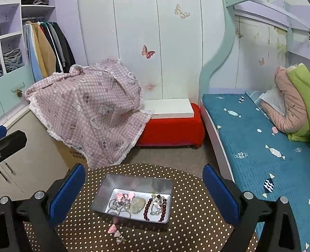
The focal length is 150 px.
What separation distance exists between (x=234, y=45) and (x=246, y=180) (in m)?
1.195

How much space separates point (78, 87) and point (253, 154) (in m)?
1.063

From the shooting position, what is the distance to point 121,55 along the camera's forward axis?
1.260 m

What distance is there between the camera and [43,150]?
84.2cm

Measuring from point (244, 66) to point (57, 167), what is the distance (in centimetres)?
199.0

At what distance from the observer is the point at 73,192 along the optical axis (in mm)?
81

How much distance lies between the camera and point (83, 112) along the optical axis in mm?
734

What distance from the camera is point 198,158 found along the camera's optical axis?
129.9 cm

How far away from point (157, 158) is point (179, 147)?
0.835 feet

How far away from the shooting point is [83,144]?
0.830m

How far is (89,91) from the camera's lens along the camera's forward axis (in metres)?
0.766

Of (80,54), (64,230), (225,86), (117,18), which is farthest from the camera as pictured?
(225,86)

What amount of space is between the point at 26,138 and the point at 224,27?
60.17 inches

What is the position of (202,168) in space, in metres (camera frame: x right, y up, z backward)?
(0.420, -0.369, -1.202)

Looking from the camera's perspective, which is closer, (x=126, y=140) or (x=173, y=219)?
(x=173, y=219)

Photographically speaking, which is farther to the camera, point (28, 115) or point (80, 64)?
point (80, 64)

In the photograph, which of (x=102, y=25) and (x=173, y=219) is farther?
(x=102, y=25)

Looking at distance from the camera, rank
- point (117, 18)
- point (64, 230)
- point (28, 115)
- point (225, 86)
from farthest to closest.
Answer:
point (225, 86), point (117, 18), point (28, 115), point (64, 230)

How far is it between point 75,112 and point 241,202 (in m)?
0.840

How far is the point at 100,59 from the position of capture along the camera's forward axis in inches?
49.93

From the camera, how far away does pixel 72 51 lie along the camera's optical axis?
3.701 feet

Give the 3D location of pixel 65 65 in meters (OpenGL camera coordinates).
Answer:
(-0.800, 0.543, -1.059)

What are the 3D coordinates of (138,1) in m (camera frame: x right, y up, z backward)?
(-0.120, 1.104, -0.951)
